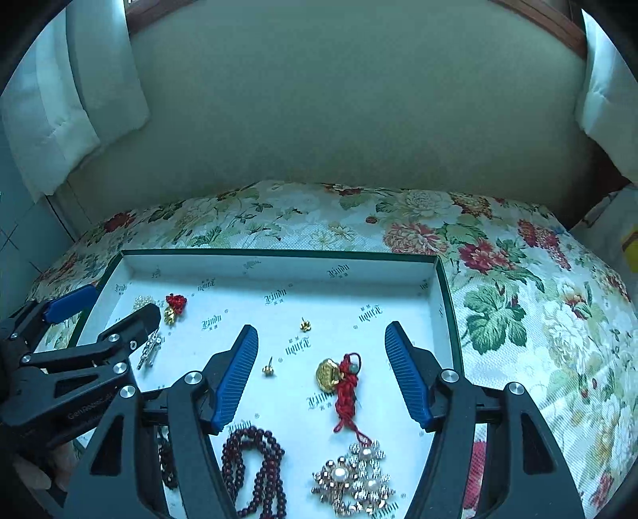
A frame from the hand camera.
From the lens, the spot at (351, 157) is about 0.360 m away.
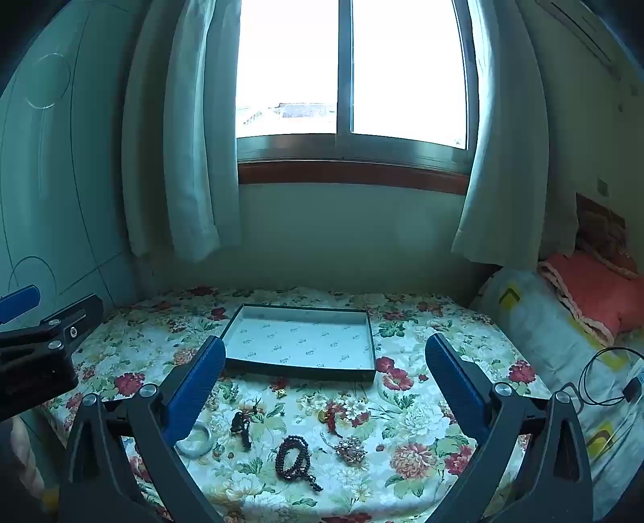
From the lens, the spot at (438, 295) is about 0.783 m away.
